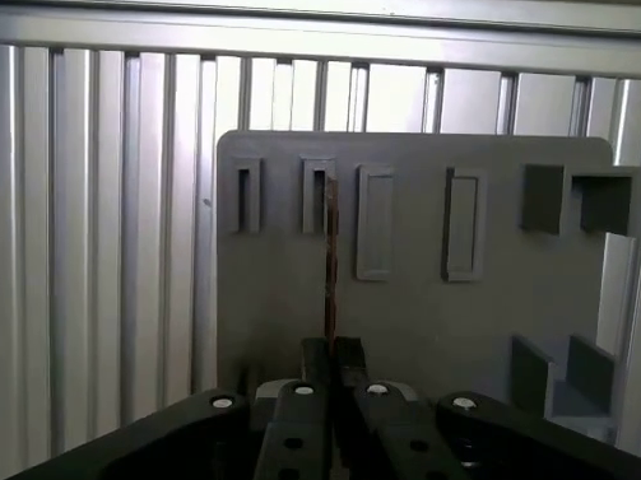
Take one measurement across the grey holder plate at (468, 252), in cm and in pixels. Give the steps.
Actual size ~ 20.5 cm
Edges: (218, 260), (600, 270)
Apparent size = sqrt((600 - 218)**2 + (270 - 260)**2) = 382 px
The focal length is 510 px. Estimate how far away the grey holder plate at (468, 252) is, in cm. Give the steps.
Distance = focal length * actual size / apparent size = 510 * 20.5 / 382 = 27.4 cm
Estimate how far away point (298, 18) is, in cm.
26.0
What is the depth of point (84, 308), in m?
0.277
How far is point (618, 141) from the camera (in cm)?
26.7
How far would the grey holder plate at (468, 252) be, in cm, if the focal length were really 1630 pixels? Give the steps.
Distance = focal length * actual size / apparent size = 1630 * 20.5 / 382 = 87.5 cm
